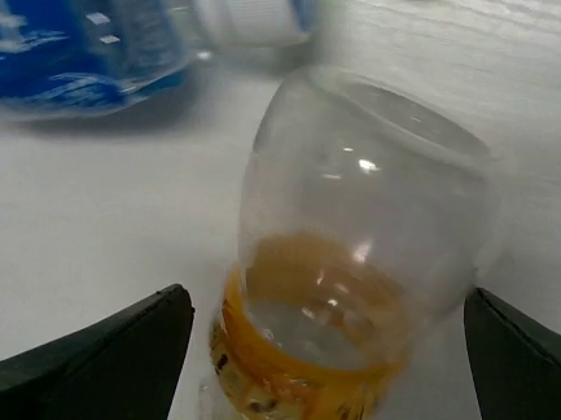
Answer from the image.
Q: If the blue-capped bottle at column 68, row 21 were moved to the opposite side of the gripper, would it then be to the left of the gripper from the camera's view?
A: No
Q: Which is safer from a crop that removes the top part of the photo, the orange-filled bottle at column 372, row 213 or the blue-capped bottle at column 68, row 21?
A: The orange-filled bottle
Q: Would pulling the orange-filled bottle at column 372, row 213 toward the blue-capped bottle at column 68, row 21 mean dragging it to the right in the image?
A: No
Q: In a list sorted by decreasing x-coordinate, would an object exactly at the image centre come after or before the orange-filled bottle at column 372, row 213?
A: After
